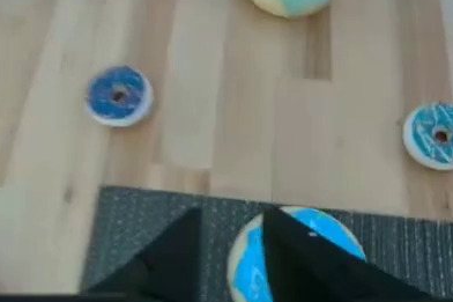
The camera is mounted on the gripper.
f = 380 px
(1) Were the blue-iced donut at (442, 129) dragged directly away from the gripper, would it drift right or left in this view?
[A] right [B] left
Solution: A
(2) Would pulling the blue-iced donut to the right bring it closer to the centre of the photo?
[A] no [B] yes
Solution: A
